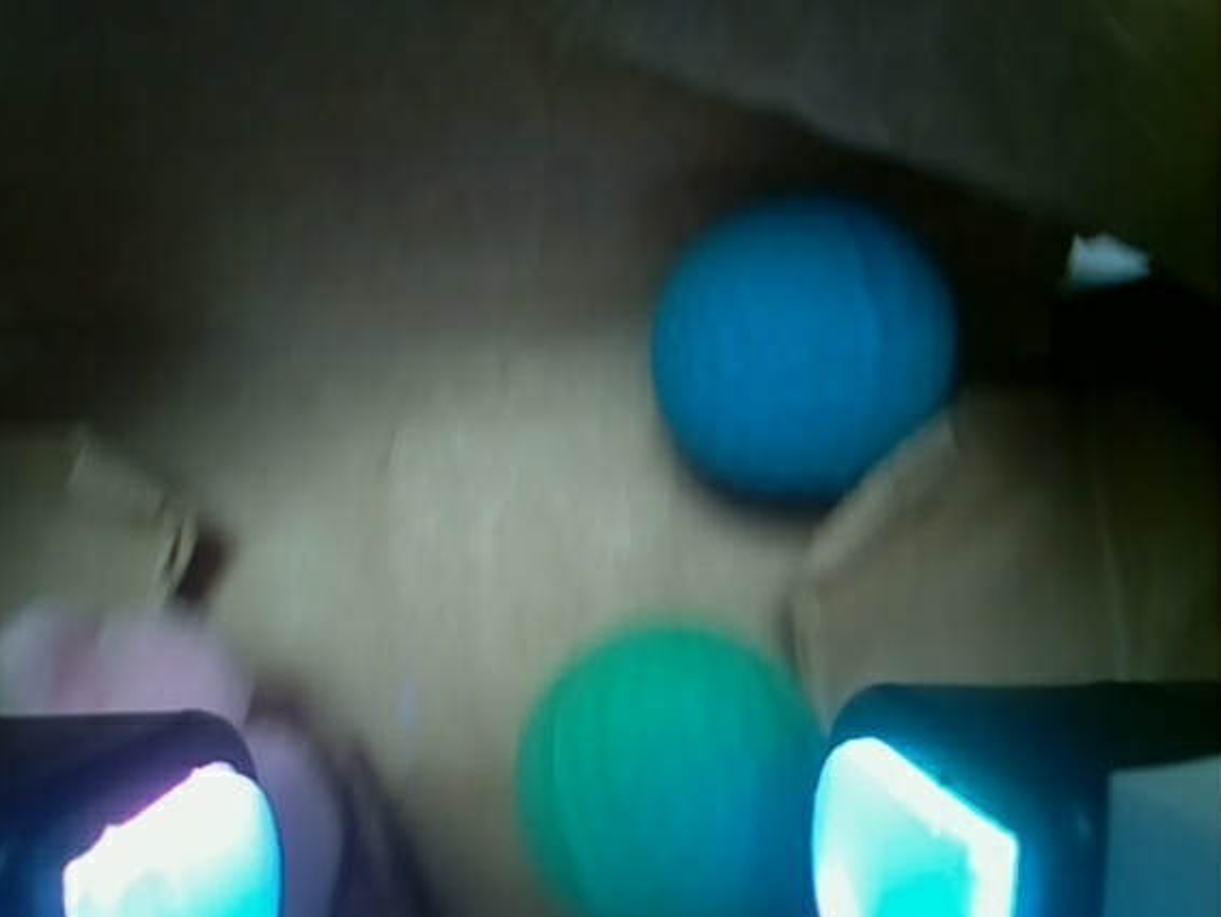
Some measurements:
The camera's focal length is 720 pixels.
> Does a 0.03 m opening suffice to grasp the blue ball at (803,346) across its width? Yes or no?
No.
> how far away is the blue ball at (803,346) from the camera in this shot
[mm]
Looks like 91 mm.
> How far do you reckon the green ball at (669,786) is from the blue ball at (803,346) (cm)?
About 5.7 cm, straight-line.
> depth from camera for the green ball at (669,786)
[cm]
It's about 7.6 cm away.
